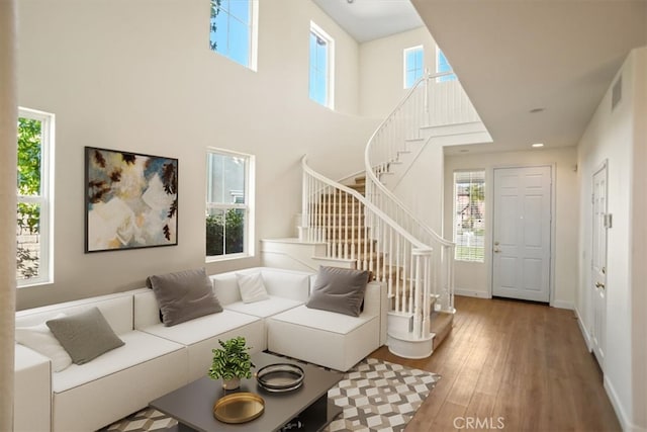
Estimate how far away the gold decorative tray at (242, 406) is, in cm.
201.6
